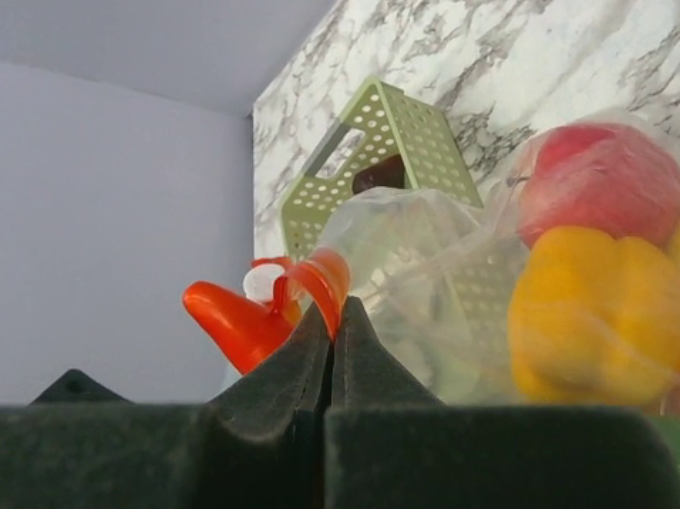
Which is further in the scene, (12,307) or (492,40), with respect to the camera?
(12,307)

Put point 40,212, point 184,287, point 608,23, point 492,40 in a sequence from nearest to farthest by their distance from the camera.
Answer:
1. point 608,23
2. point 492,40
3. point 40,212
4. point 184,287

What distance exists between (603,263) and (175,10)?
71.4 cm

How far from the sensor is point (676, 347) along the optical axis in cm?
21.3

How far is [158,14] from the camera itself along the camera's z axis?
764 millimetres

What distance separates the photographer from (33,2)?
730mm

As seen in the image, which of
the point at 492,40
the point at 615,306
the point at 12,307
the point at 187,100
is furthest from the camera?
the point at 187,100

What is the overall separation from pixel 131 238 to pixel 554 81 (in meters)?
0.658

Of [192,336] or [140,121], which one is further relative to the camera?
[140,121]

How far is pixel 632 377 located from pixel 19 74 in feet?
3.020

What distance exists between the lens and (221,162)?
976 mm

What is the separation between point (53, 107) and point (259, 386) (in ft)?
2.981

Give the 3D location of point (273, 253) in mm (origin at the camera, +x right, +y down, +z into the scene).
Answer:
(-98, -1, 835)

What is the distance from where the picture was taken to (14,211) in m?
0.787

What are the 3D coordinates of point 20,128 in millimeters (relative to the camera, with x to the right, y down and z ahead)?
(-466, -184, 821)

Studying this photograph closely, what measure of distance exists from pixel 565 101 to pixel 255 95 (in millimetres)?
653

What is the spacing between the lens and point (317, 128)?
75.7 cm

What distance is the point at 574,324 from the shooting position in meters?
0.220

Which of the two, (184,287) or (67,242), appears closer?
(67,242)

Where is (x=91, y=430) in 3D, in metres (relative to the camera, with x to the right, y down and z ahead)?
(-0.015, 0.010, 0.034)

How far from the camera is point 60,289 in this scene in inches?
31.04

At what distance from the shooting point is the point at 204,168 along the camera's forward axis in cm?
95.5

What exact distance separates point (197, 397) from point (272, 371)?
0.798 metres
